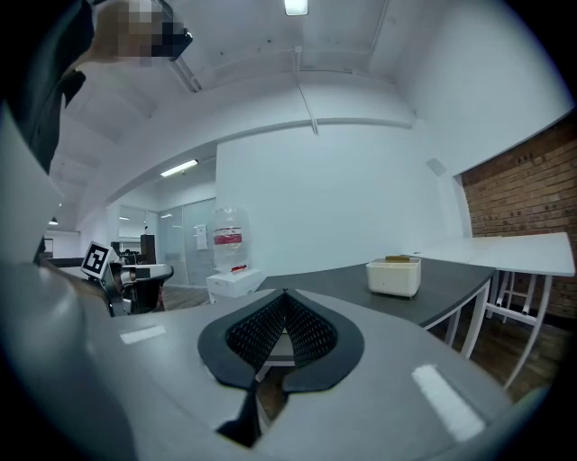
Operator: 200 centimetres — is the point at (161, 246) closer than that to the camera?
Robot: no
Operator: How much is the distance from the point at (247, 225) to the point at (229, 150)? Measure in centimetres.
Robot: 79.1 centimetres
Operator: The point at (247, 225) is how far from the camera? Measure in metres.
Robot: 0.927 metres
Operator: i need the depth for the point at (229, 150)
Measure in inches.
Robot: 44.8 inches
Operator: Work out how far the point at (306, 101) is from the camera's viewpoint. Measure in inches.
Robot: 41.1 inches
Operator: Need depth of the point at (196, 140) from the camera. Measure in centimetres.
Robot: 114.1 centimetres
